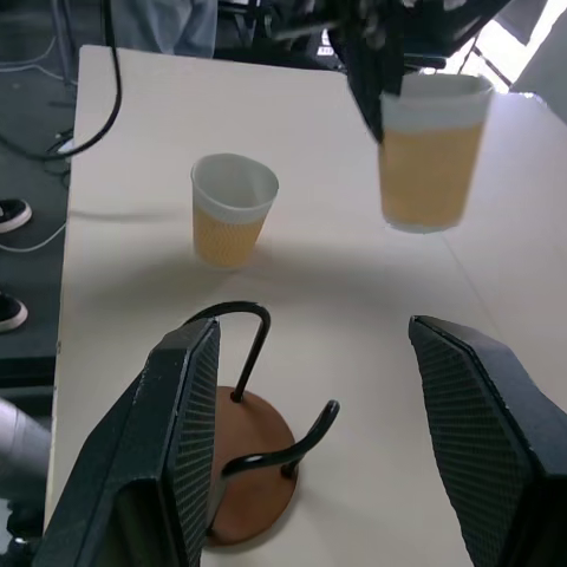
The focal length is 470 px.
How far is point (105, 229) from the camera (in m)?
0.43
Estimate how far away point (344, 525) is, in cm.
30.1
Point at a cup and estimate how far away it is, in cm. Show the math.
Pixel: (236, 188)
Opposite edges: (235, 155), (235, 267)
Apparent size = 267 - 155 = 112 px
True size ≈ 9.9 cm
Depth = focal length × true size / apparent size = 470 × 9.9 / 112 = 41.5 cm
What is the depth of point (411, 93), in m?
0.28
